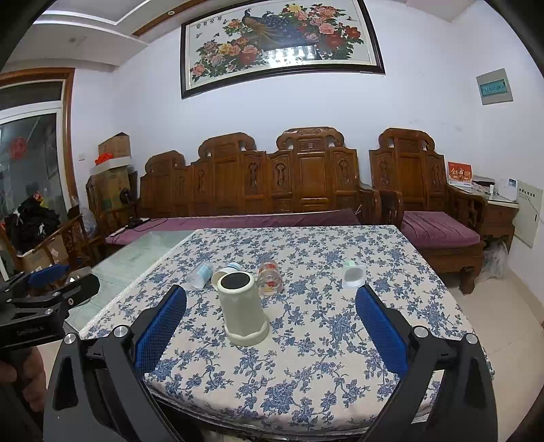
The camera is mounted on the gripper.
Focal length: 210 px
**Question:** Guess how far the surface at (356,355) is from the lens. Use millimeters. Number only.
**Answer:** 311

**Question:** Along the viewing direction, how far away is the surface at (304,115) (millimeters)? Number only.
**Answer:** 1458

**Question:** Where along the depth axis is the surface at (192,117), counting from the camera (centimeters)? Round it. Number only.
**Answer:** 165

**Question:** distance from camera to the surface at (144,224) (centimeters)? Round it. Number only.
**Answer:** 172

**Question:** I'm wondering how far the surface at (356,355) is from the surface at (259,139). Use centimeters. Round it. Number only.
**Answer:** 163

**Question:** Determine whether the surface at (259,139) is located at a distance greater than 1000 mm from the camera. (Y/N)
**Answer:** Y

